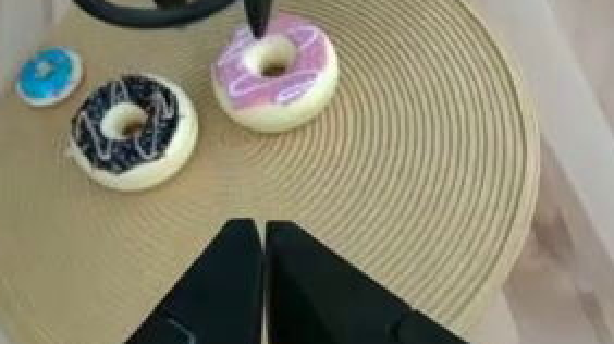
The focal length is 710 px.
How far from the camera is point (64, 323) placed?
0.411 metres

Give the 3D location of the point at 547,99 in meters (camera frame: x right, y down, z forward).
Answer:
(0.144, -0.045, 0.451)

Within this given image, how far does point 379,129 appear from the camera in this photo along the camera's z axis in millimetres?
451

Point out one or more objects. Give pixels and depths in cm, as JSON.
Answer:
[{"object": "round mat", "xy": [427, 216], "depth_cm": 42.0}]

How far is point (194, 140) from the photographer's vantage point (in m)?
0.452

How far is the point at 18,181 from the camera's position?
0.463 meters

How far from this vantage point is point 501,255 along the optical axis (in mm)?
404

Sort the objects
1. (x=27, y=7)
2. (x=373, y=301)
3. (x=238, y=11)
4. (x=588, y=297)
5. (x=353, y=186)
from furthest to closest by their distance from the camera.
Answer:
1. (x=27, y=7)
2. (x=238, y=11)
3. (x=353, y=186)
4. (x=588, y=297)
5. (x=373, y=301)

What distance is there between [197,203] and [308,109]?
9.1cm

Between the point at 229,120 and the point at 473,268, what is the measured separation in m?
0.177

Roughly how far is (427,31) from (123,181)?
0.736 ft

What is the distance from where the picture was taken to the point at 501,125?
0.443m

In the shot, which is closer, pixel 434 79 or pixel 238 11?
pixel 434 79

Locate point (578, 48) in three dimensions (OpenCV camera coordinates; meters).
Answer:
(0.167, -0.078, 0.466)

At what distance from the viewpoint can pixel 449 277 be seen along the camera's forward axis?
0.401 m

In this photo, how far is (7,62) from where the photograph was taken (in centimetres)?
52.1

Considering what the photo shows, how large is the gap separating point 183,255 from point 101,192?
0.247ft

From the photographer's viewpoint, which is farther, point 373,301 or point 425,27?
point 425,27
